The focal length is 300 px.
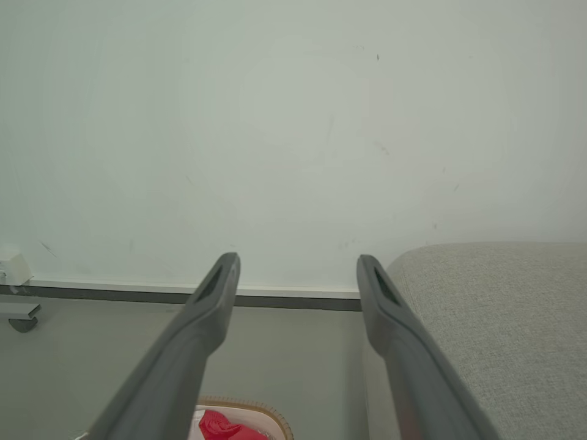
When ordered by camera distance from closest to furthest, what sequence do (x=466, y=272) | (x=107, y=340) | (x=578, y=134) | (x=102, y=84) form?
(x=466, y=272) → (x=578, y=134) → (x=102, y=84) → (x=107, y=340)

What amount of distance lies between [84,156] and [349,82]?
621 mm

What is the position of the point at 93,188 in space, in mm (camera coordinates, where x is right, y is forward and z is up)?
(-494, 749, 78)

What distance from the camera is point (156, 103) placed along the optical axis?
643mm

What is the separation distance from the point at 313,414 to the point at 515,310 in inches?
17.04

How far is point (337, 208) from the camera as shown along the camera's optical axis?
68.7 cm

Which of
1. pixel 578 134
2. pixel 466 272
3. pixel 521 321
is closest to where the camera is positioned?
pixel 521 321

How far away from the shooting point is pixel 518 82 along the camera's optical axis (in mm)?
535

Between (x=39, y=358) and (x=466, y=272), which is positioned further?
(x=39, y=358)

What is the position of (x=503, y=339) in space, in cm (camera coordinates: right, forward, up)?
(19.7, 26.2, -11.2)

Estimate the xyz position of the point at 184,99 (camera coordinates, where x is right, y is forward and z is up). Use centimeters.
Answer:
(-22.2, 63.3, 24.5)

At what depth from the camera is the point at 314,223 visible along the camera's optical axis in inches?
28.00

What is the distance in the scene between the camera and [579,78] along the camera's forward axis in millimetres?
516

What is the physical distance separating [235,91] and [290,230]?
319 millimetres

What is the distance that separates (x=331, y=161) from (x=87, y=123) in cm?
54.7

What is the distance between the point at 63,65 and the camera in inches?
24.97

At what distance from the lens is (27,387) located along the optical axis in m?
0.634

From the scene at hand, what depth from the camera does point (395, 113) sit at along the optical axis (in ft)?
1.929

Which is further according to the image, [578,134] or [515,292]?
[578,134]

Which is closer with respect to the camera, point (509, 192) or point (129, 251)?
point (509, 192)

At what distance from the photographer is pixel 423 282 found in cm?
37.1

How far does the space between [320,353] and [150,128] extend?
2.087 feet

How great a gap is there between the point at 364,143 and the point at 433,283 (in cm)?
35.0
